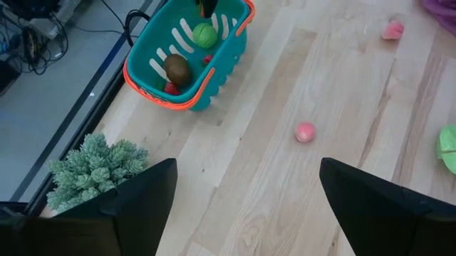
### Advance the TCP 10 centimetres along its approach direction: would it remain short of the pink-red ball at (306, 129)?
yes

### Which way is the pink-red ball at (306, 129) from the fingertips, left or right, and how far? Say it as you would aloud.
eleven centimetres to the right

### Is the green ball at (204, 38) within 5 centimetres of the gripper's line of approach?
no

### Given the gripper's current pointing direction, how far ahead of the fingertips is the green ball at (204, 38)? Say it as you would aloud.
forty centimetres

